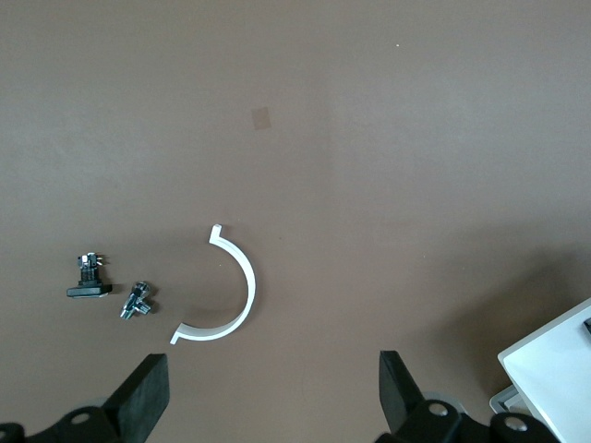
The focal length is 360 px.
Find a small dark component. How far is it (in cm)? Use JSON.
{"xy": [90, 288], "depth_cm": 52.7}
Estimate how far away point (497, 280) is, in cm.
54.1
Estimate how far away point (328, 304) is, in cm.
54.8
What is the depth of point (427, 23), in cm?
49.0
